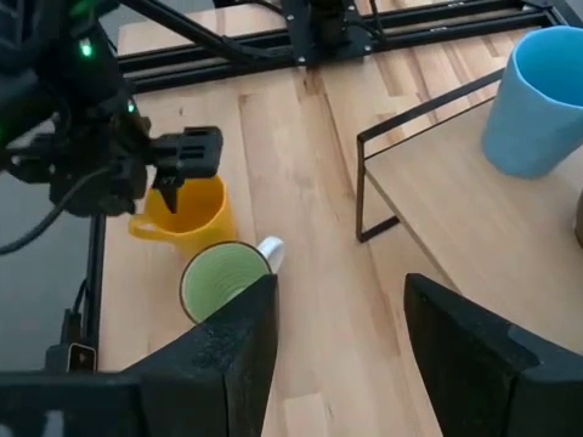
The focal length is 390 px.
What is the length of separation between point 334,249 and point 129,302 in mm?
256

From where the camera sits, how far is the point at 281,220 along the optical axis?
1.700 feet

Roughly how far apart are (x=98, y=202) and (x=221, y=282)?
15.6 cm

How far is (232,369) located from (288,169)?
50.3 centimetres

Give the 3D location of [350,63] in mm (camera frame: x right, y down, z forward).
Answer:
(97, -255, 646)

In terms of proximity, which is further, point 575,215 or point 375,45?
point 375,45

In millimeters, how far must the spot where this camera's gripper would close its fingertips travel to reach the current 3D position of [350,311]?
358

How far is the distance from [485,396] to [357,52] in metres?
0.64

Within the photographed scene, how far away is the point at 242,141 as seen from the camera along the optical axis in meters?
0.59

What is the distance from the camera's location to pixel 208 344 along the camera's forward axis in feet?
0.22

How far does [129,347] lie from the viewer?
45.4 centimetres

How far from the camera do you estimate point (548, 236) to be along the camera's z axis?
12.64 inches

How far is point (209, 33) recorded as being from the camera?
588mm

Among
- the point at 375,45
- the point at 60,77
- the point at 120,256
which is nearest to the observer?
the point at 60,77

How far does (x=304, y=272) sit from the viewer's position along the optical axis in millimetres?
480

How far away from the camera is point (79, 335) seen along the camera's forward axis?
0.44 meters

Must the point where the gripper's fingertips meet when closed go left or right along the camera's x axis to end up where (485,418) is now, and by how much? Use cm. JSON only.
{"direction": "right", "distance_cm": 1.8}

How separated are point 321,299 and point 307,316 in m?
0.03

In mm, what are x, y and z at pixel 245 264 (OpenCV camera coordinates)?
(-45, 46, 400)

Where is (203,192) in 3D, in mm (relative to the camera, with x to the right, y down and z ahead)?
(-101, -30, 462)

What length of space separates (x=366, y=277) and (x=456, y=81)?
36.0cm

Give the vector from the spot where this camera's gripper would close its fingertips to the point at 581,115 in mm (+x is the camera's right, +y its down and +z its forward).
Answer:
(189, -92, 159)

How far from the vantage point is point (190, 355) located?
63 millimetres

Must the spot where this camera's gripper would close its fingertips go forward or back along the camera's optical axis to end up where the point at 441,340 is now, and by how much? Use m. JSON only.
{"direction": "back", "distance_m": 0.027}

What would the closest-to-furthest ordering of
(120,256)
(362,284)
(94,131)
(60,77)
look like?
(60,77)
(94,131)
(362,284)
(120,256)

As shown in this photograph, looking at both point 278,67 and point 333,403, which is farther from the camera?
point 278,67

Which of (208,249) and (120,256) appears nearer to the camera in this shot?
(208,249)
